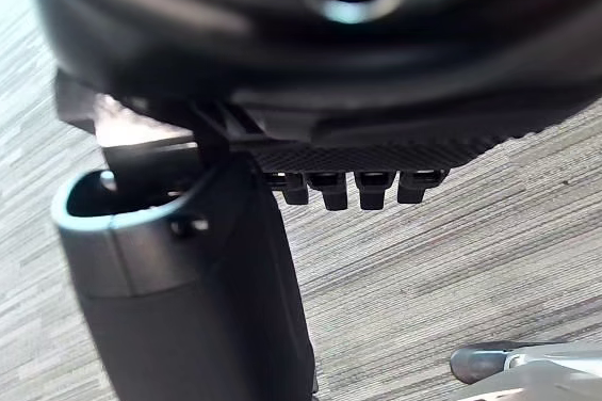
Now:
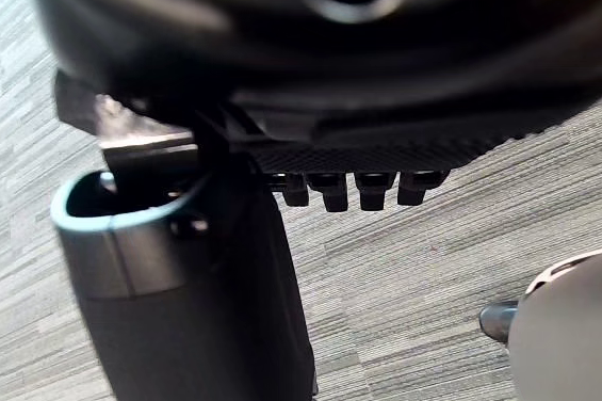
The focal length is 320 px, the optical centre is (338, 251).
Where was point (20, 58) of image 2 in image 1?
[12, 106]
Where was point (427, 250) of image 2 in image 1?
[397, 293]
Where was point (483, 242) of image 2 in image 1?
[449, 285]
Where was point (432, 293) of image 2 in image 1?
[402, 336]
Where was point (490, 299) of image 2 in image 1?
[458, 342]
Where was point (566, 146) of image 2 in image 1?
[522, 192]
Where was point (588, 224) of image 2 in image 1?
[547, 267]
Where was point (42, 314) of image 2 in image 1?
[22, 360]
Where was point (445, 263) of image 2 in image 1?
[414, 306]
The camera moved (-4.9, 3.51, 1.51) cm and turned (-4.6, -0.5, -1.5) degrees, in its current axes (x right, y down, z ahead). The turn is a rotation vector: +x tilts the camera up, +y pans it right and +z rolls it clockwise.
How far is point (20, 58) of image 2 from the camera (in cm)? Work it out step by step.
Match in image 1: (12, 106)
Lens distortion: too large to triangulate
Depth by eye ≈ 114.0 cm
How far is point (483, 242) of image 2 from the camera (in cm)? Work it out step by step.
Match in image 1: (449, 285)
Lens distortion: small
With the camera's turn undone = (449, 285) rotated by (4.6, 0.5, 1.5) degrees = (451, 262)
Parallax in x = 451 − 483 = -32 px
Pixels from centre = 451 − 338 = 113 px
Depth = (focal length × move right − pixels from centre × move ahead) ÷ parallax = (320 × (-4.9) − 113 × 1.51) ÷ (-32) = (-1568 − 170.63) ÷ (-32) = -1738.63 ÷ (-32) = 54.3 cm
